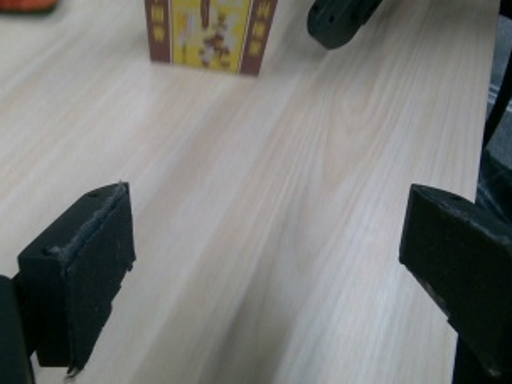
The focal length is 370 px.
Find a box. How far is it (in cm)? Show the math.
Location: (209, 16)
Edges: (149, 26), (270, 26)
Apparent size = 270 - 149 = 121 px
Actual size: about 5.8 cm
Depth = focal length * actual size / apparent size = 370 * 5.8 / 121 = 17.7 cm
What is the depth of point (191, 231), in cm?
15.2
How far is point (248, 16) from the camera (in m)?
0.17
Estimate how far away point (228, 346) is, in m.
0.13
